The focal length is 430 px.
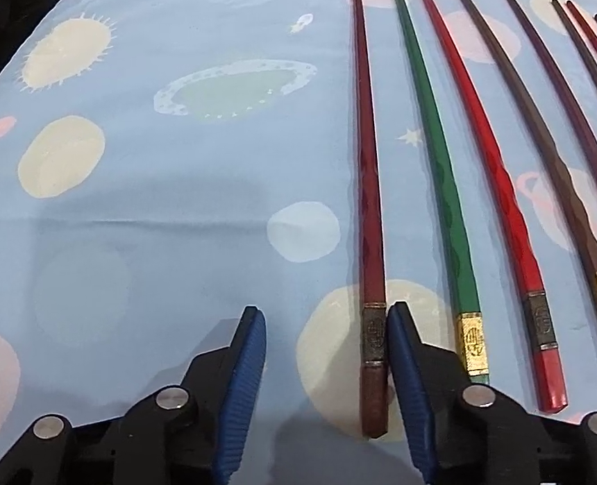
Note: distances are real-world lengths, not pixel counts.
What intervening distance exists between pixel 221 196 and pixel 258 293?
4.1cm

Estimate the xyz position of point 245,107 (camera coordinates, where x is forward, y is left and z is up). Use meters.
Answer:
(0.176, 0.023, 0.057)

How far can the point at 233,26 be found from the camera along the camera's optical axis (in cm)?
20.7

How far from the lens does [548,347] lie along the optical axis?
0.116m

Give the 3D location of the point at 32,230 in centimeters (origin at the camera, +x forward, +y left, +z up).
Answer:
(15.3, 11.1, 0.3)

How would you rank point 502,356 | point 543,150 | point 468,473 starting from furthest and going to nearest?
point 543,150 → point 502,356 → point 468,473

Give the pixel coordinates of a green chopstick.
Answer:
(444, 207)

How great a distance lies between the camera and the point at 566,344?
11.8 centimetres

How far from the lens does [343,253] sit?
0.462ft

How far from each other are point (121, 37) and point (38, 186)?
10.6 cm

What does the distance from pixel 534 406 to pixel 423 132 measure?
0.368 feet

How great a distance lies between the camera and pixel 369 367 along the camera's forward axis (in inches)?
4.77

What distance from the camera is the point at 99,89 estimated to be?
19.1 cm

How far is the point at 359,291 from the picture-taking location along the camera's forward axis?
0.441 feet

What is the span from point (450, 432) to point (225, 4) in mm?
240

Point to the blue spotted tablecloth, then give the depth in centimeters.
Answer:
(114, 242), 14.8 centimeters

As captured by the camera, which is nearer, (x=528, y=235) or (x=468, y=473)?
(x=468, y=473)

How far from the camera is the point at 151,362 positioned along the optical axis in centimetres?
12.7

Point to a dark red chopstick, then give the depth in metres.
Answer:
(368, 242), 0.141 metres

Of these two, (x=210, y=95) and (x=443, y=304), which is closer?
(x=443, y=304)
